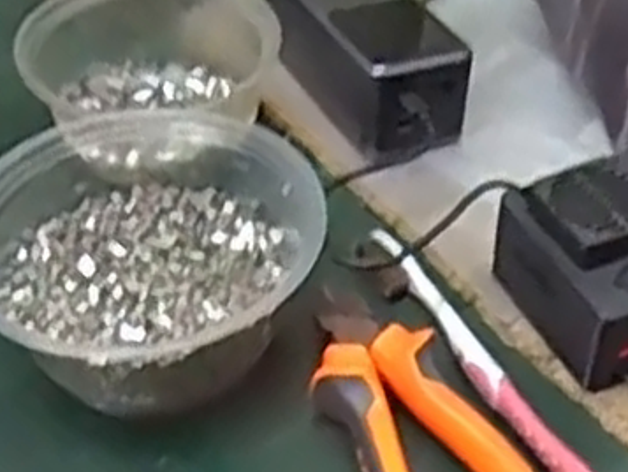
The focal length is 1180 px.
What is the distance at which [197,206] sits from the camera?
497 mm

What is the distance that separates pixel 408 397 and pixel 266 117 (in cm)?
19.4

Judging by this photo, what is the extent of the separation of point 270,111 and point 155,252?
11.4cm

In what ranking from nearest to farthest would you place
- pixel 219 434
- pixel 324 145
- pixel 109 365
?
pixel 109 365 < pixel 219 434 < pixel 324 145

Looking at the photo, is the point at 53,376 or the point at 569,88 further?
the point at 569,88

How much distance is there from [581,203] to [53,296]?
203 millimetres

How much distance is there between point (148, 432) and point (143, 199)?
0.335 ft

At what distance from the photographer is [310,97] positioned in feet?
1.872

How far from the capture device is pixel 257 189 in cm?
49.3

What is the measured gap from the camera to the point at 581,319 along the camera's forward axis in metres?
0.433

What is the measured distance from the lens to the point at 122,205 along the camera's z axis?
1.632 ft

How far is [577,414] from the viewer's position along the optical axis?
1.467 ft

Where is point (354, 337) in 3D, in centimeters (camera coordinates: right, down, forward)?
(1.6, 3.9, 45.5)

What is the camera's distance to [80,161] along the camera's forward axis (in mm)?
504

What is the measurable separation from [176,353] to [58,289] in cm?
7.5

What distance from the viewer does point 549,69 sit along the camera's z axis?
1.976 feet

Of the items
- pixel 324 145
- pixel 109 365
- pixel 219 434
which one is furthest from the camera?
pixel 324 145

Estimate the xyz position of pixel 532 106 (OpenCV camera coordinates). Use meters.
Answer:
(0.108, -0.064, 0.590)

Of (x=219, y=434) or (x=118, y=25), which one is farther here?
(x=118, y=25)

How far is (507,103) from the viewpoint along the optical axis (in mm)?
592

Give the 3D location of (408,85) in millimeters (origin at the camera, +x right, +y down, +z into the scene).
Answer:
(42, -66, 524)

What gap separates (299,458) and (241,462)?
0.87 inches

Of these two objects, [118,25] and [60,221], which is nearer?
[60,221]
